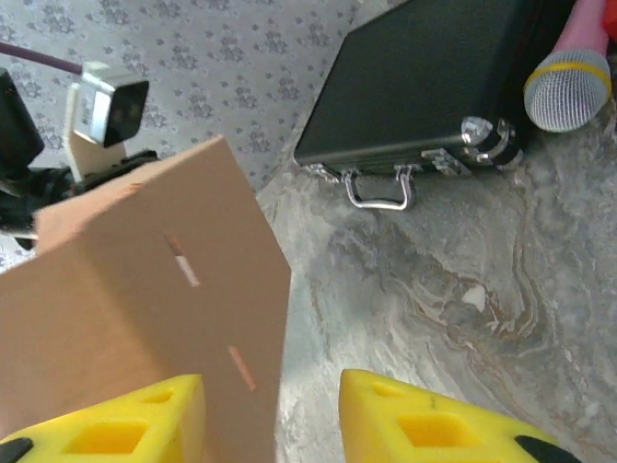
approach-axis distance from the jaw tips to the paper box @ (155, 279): 0.030 m
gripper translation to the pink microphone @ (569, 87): 0.203 m to the right; 0.038 m up; 0.229 m forward
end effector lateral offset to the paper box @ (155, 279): 0.032 m to the left
